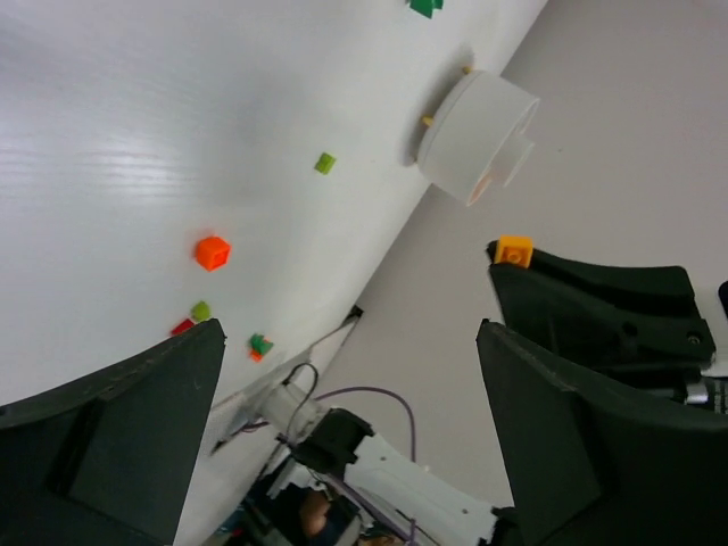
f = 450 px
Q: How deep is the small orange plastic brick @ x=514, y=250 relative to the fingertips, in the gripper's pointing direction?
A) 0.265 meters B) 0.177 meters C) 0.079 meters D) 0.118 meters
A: C) 0.079 meters
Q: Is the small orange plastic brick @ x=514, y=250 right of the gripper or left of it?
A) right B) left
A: A) right
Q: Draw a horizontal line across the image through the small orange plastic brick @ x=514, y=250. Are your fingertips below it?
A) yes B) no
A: A) yes
